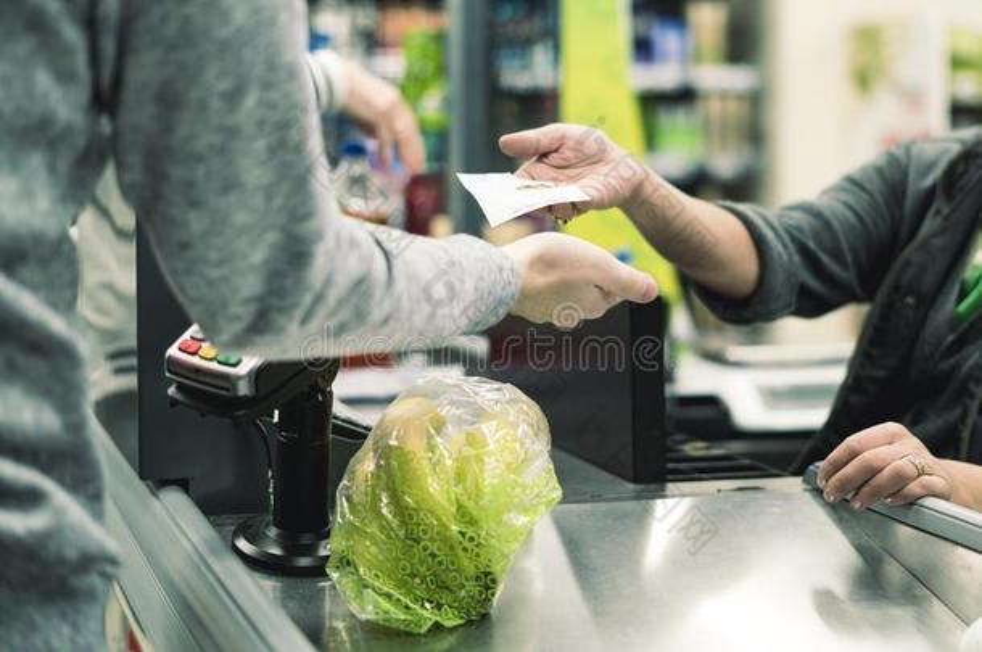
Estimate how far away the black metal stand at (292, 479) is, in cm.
119.0
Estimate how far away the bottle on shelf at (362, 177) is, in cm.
296.7
